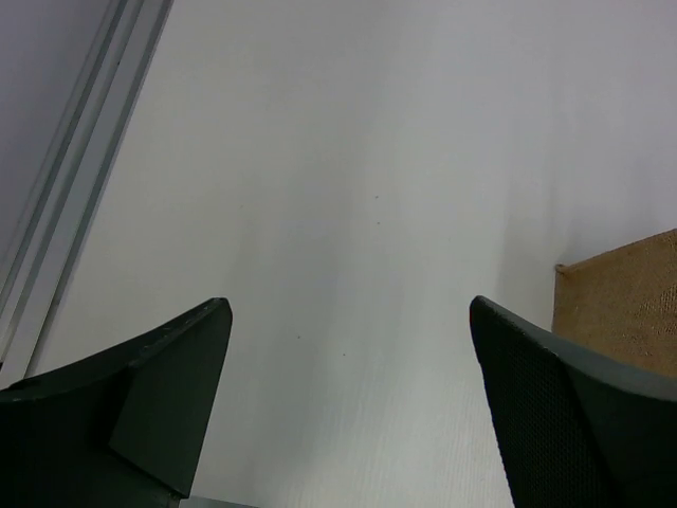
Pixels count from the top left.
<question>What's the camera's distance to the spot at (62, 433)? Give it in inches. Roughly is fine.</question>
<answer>Around 3 inches.</answer>
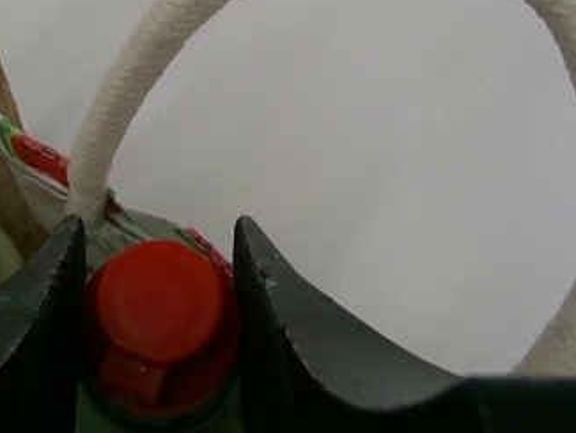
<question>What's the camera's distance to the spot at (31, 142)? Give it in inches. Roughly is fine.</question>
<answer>Around 7 inches.</answer>
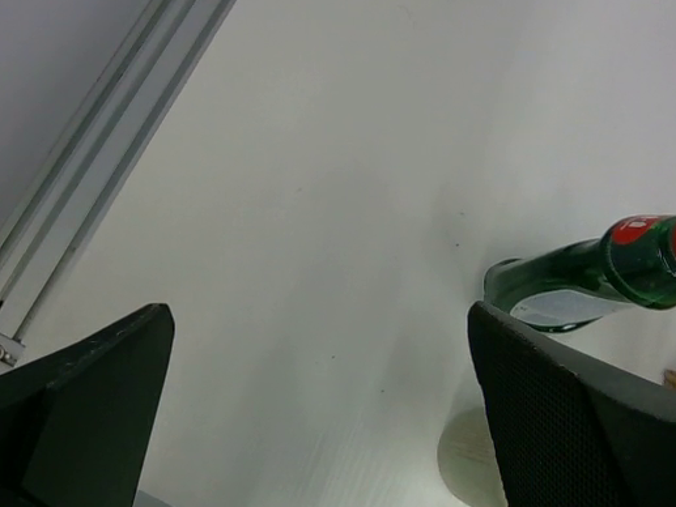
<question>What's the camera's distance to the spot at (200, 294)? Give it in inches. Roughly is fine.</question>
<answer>Around 16 inches.</answer>
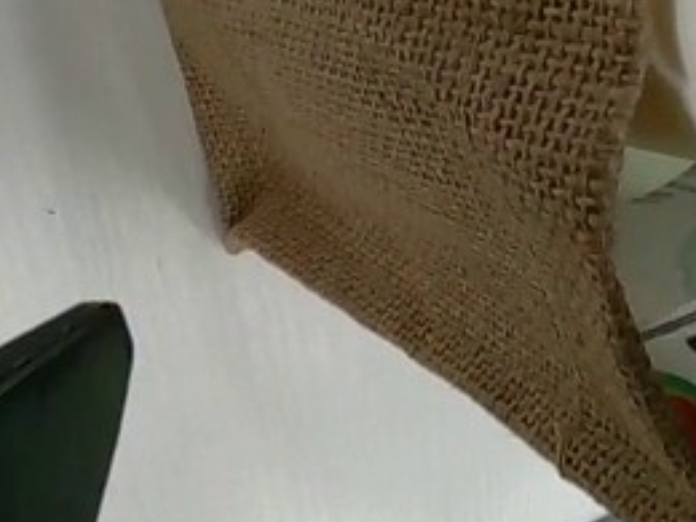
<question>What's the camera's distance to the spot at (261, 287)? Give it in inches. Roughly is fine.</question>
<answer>Around 11 inches.</answer>
